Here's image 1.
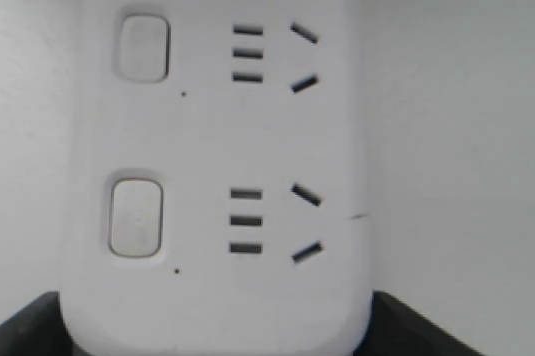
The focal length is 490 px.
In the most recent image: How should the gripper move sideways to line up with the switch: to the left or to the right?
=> left
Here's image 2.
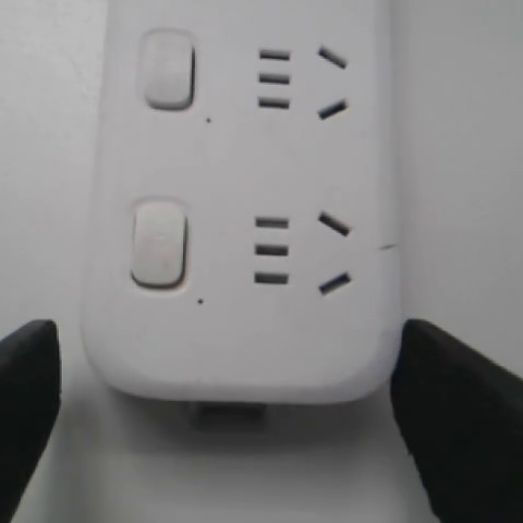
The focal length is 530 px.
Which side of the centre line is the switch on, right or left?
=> left
